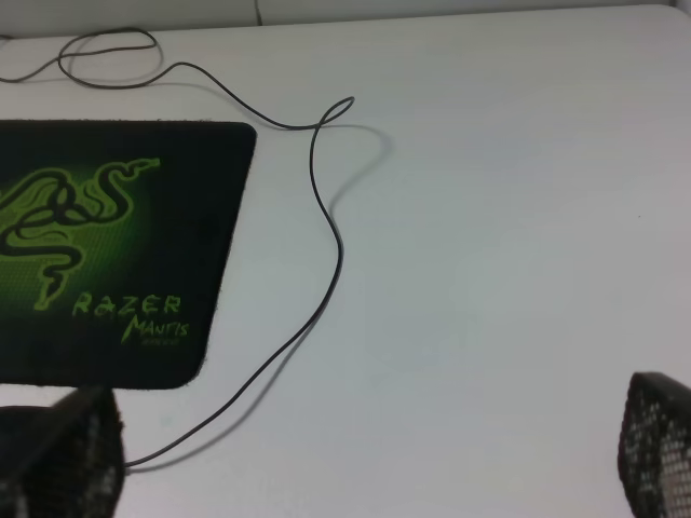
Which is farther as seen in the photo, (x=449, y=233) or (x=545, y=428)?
(x=449, y=233)

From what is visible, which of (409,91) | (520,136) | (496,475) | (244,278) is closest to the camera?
(496,475)

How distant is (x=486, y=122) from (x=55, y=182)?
0.351m

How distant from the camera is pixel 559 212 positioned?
473mm

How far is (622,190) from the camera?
0.481m

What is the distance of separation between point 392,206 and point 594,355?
0.579ft

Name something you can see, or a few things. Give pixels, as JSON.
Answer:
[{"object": "cable", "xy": [325, 216]}]

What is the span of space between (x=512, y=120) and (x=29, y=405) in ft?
1.353

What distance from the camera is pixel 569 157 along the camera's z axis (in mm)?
507

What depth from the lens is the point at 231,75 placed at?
0.603 meters

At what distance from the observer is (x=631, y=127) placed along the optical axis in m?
0.523

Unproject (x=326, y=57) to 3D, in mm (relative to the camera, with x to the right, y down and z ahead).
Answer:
(-15, -192, 610)

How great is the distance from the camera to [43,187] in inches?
20.44

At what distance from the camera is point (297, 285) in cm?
44.8

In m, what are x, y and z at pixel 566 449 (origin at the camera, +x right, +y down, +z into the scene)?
(0.124, 0.103, 0.364)

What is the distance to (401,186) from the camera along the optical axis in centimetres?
50.0

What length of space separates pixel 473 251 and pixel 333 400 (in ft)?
0.485
